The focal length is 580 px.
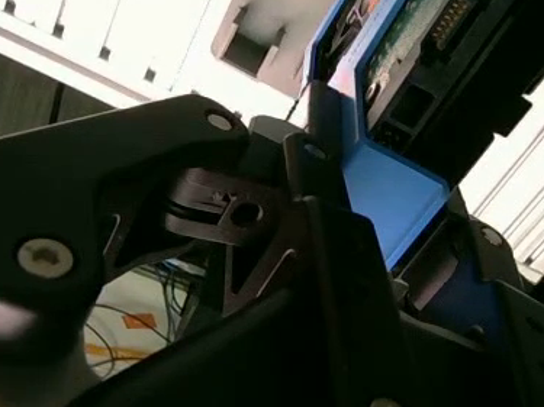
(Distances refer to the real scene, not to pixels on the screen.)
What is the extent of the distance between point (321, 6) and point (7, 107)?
1.240 m

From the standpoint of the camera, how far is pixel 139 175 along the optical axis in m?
0.095

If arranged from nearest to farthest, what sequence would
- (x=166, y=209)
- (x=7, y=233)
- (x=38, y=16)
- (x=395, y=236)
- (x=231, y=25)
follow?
(x=7, y=233) → (x=166, y=209) → (x=395, y=236) → (x=231, y=25) → (x=38, y=16)

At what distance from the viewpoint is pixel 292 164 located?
0.112 m

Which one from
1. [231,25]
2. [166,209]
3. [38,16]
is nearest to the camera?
[166,209]

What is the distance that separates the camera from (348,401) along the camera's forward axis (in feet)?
0.222

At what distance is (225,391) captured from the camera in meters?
0.069

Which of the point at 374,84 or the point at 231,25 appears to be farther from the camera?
the point at 231,25

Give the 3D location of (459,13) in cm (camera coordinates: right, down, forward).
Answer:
(3.7, -3.8, 11.1)

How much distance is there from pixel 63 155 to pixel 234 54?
36.2 cm

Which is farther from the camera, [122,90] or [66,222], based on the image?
[122,90]

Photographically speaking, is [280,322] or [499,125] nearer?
[280,322]

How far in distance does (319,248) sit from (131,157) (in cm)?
3.4

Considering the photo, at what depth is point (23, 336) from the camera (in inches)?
2.80

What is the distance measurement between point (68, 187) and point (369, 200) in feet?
0.222

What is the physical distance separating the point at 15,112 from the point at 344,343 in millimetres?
1551

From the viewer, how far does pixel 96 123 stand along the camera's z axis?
0.099 m

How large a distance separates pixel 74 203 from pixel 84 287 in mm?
15

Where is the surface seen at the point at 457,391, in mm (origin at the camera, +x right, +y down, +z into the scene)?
(27, 28, 83)

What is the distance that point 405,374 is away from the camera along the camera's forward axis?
74 mm

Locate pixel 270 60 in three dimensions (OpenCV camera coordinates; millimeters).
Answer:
(-1, -107, 428)

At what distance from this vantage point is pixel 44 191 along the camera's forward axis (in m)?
0.082

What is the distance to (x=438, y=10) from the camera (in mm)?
114
